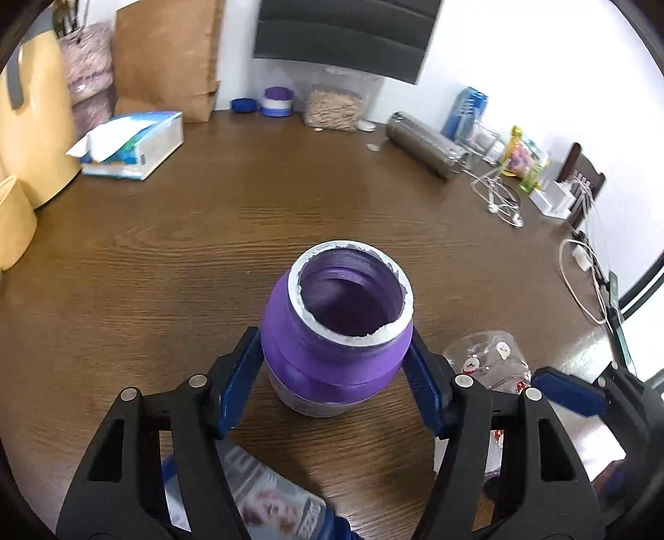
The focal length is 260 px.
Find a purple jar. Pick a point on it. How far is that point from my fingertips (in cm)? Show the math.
Where the fingertips would meet: at (329, 332), depth ≈ 13.1 cm
Purple jar: at (337, 319), depth ≈ 12.1 cm
Forward = object depth - fingertip depth = 12.1 - 13.1 = -1.0 cm
Right of the fingertips ≈ 0.4 cm
Down from the fingertips ≈ -0.9 cm
Total distance = sqrt(forward^2 + right^2 + down^2) = sqrt((-1.0)^2 + 0.4^2 + (-0.9)^2) = 1.4 cm
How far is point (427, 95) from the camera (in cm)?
46.1
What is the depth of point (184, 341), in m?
0.15
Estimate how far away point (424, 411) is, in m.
0.08
